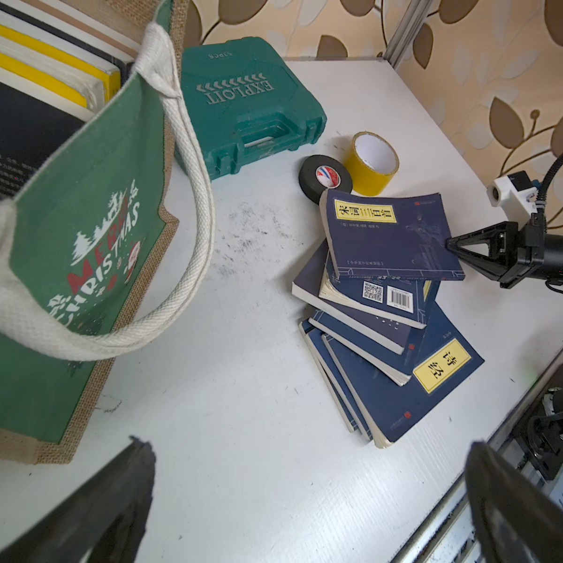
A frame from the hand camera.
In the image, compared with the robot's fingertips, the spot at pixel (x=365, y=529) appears lower.
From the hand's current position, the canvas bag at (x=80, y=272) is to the left.
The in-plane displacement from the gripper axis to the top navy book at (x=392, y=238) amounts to 11.3 centimetres right and 5.7 centimetres down.
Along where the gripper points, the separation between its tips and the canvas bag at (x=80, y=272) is 9.7 centimetres.
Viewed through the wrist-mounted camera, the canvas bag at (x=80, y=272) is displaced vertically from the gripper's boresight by 1.2 centimetres up.
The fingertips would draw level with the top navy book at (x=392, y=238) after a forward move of 34.3 centimetres.
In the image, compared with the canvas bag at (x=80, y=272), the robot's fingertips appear lower.
